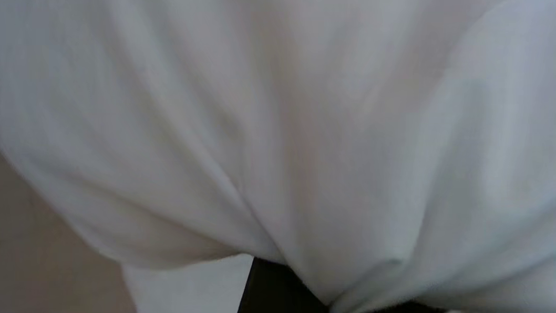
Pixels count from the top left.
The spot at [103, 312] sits 33 inches from the camera.
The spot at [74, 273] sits 34 inches from the camera.
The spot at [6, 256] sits 34 inches from the camera.
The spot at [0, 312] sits 34 inches from the camera.
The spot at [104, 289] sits 34 inches from the camera.
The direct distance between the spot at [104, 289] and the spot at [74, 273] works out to 3 inches.
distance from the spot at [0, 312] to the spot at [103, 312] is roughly 10 inches
